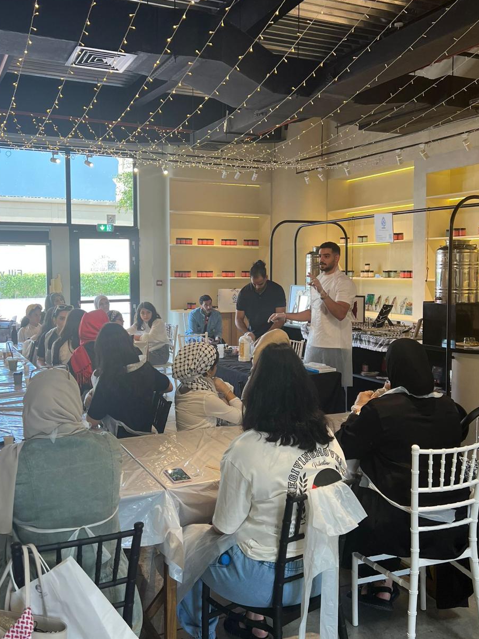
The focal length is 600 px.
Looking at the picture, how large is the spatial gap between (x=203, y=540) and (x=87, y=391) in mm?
3118

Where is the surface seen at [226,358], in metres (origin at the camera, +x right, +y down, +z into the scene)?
(-0.14, 0.39, 6.06)

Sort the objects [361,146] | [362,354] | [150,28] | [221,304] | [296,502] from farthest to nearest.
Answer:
1. [221,304]
2. [361,146]
3. [362,354]
4. [150,28]
5. [296,502]

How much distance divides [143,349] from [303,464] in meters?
4.86

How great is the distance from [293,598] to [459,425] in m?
1.07

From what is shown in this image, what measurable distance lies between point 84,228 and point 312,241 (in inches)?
149

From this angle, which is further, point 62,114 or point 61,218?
point 61,218

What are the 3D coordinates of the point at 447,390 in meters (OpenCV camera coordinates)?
(1.67, 0.57, 4.89)

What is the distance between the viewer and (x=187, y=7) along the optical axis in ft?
16.0

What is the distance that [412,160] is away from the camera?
27.6 feet

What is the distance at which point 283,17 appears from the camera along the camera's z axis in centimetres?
531

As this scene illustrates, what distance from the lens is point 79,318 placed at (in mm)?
5617

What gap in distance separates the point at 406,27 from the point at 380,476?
401cm

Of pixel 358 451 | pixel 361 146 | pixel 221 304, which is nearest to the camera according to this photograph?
pixel 358 451

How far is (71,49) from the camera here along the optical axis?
4.69 meters

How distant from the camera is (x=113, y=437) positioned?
2.19 m

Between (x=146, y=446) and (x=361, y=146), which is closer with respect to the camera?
(x=146, y=446)

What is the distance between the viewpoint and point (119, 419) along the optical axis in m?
3.54

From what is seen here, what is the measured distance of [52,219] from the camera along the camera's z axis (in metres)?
9.63

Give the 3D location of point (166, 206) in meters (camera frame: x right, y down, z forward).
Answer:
(-1.25, -1.93, 10.18)

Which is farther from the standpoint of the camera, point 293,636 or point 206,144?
point 206,144

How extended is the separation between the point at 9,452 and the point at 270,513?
911mm

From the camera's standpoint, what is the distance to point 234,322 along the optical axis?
10896mm
